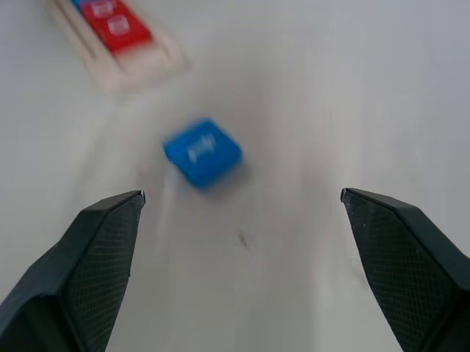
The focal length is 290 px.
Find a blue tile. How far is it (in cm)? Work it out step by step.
Location: (201, 150)
Endpoints: (180, 169), (225, 133)
Span in pixels = sqrt((225 - 180)^2 + (169 - 133)^2) = 58 px
Actual span ≈ 3.3 cm
Distance from the camera = focal length * actual span / span in pixels = 290 * 3.3 / 58 = 16.5 cm
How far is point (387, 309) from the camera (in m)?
0.08
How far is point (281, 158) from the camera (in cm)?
17.8
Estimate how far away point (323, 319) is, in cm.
12.5
